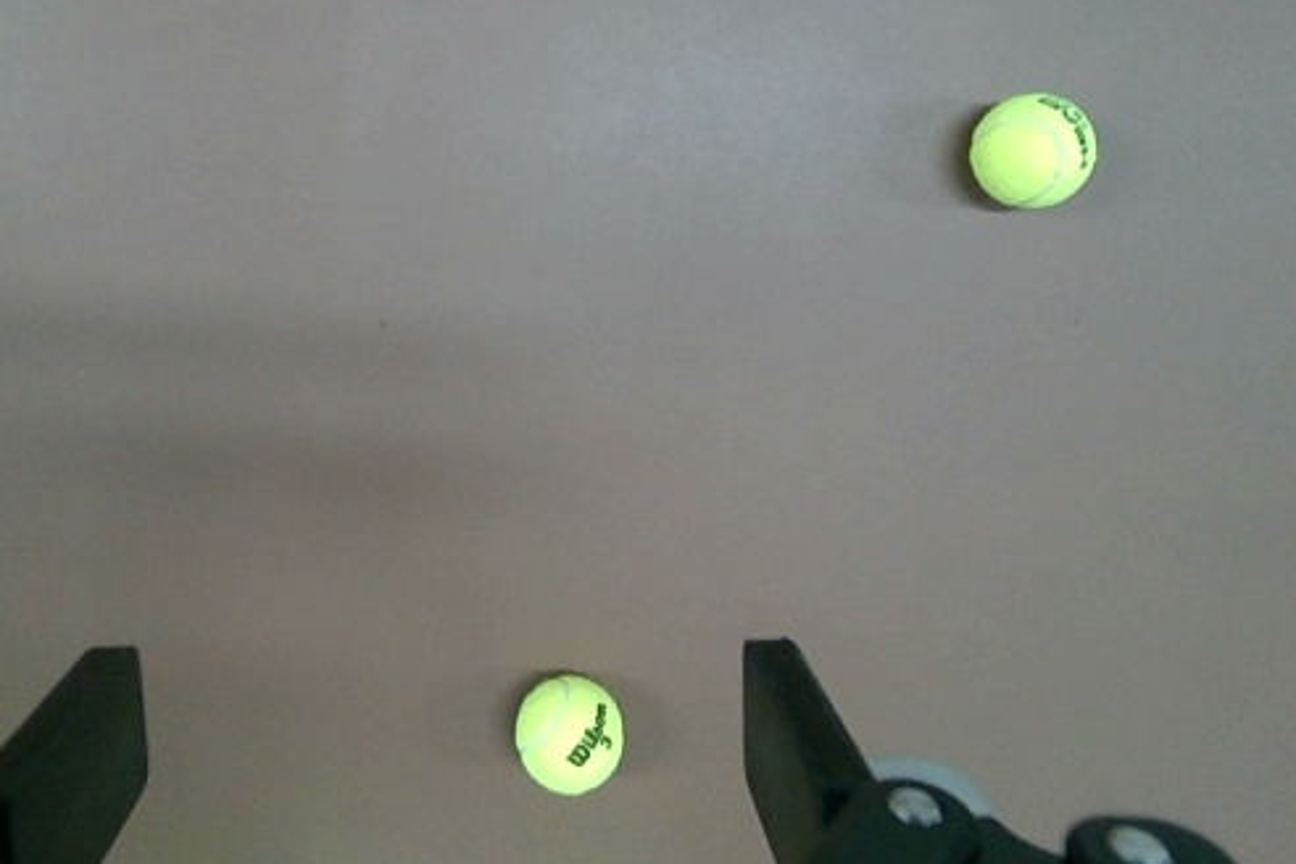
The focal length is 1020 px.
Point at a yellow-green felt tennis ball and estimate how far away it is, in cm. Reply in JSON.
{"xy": [567, 717], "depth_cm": 62.0}
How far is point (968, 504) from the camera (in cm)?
64.6
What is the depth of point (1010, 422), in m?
0.640
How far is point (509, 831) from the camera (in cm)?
67.8
